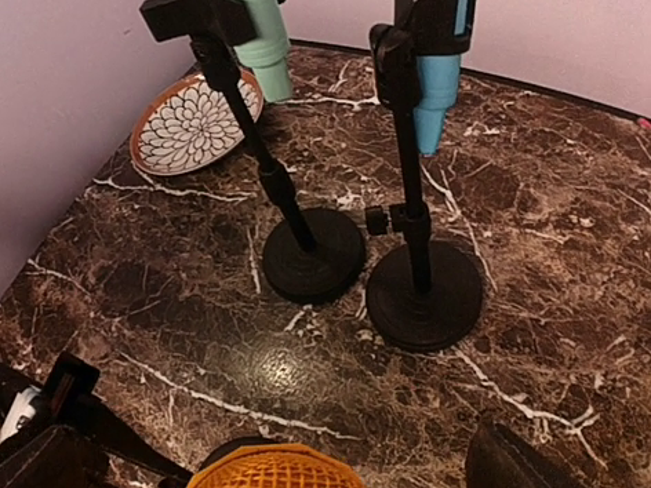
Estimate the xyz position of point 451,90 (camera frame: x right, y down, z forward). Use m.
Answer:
(0.070, -0.083, 0.244)

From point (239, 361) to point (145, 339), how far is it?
4.74 inches

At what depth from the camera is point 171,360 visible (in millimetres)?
472

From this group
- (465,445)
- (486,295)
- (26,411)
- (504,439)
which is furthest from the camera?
(486,295)

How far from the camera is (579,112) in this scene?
0.513 m

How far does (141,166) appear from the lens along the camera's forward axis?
0.597 m

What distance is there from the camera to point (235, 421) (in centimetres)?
42.3

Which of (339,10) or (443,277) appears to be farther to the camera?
(339,10)

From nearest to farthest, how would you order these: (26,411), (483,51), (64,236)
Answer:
(26,411)
(483,51)
(64,236)

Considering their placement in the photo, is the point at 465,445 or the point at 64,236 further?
the point at 64,236

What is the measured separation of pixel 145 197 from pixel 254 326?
26.4 centimetres

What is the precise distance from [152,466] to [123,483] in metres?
0.250

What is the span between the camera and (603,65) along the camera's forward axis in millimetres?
483

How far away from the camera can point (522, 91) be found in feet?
1.805

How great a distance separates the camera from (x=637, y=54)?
441 mm

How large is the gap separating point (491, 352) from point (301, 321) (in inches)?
7.31

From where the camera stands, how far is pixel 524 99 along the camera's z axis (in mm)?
542

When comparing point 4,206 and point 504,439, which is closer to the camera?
point 504,439

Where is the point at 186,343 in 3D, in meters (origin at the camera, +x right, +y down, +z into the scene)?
(-0.145, 0.107, 0.478)

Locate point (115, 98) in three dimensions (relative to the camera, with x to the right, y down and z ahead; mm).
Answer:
(-346, -241, 703)

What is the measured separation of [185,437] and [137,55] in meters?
0.612

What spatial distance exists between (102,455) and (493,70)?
618mm

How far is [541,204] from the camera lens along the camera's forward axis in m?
0.465
